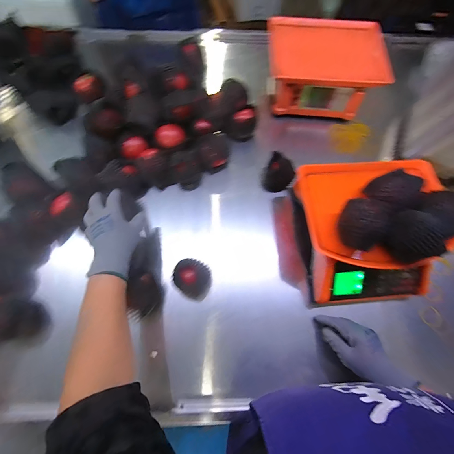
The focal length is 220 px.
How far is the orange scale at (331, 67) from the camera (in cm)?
66.2
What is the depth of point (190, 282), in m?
0.44
